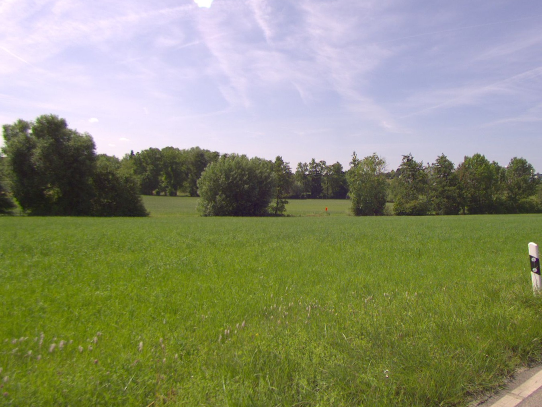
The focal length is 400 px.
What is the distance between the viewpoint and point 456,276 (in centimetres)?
781

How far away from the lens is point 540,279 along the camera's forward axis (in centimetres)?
671

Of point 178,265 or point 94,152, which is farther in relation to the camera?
point 94,152

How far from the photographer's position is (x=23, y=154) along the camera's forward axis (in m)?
57.1

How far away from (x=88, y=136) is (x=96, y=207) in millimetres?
10953

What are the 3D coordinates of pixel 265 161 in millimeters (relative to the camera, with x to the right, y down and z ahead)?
(-949, -7655, 76497)

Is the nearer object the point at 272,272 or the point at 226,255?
the point at 272,272

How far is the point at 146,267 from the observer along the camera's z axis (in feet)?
25.7

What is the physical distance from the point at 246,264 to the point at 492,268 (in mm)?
5418

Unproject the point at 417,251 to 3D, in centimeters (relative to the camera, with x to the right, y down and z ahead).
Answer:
(415, 131, 1095)

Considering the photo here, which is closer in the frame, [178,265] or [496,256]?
[178,265]

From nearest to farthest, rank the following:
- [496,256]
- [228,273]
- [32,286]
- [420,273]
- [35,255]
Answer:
1. [32,286]
2. [228,273]
3. [420,273]
4. [35,255]
5. [496,256]

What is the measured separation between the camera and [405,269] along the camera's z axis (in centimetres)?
821

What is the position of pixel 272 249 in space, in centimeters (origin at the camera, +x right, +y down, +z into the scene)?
(6, 119, 1073)

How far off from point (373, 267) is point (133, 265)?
5.05 metres

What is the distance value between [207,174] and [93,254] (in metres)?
60.5

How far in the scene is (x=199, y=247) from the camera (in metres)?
11.5

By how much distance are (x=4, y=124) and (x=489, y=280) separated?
213ft

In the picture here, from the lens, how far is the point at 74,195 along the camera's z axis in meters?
58.5

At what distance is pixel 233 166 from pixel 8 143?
32.3 meters

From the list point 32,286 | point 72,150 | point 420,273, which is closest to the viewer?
point 32,286

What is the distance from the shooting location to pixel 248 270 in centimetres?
792

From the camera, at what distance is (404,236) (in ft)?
52.5
